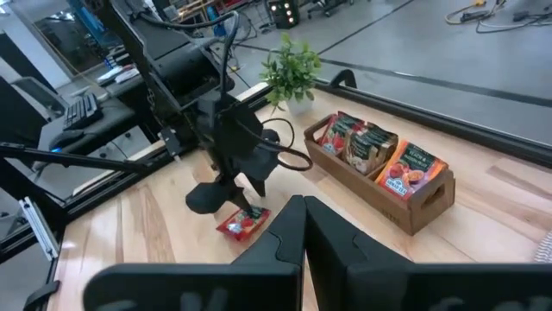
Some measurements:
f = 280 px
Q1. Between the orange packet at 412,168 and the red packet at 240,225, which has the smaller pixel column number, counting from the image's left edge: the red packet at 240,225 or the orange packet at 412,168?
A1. the red packet

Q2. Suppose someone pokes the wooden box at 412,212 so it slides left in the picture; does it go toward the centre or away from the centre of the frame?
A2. toward the centre

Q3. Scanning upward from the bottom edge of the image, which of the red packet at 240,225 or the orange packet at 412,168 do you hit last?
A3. the orange packet

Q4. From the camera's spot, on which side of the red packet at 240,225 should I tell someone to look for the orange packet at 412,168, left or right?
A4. right

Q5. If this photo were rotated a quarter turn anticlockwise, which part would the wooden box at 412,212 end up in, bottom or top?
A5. top

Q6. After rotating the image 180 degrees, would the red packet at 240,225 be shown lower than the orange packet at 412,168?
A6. no

